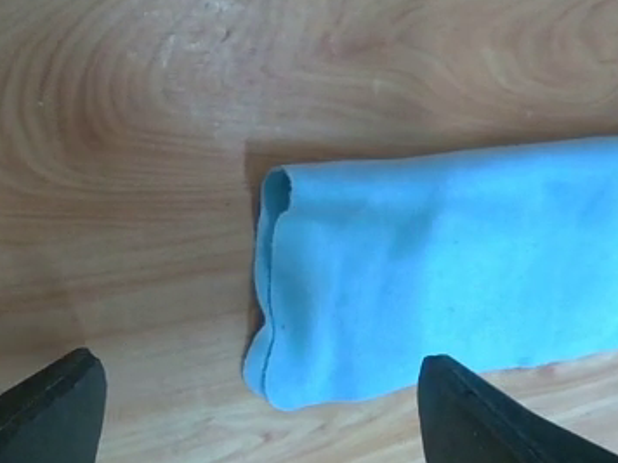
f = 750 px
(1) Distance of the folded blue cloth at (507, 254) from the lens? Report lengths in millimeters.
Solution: The folded blue cloth at (507, 254) sits about 189 mm away.
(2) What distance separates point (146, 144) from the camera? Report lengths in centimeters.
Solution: The camera is 14.0 cm from point (146, 144).
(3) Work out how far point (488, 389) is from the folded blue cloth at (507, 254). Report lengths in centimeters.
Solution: approx 7.4 cm
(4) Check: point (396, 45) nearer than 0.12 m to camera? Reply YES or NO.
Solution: NO
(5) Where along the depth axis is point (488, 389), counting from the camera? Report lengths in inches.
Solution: Depth: 4.8 in.
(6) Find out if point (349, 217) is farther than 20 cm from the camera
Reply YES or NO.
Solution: NO
